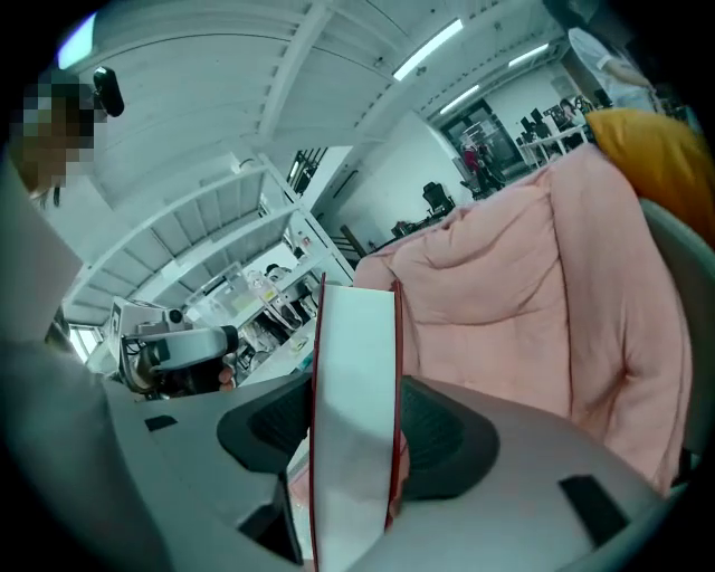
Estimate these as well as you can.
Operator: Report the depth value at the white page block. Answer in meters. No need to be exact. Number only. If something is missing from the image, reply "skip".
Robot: 0.09
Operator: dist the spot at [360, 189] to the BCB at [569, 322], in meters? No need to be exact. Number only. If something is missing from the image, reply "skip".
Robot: skip
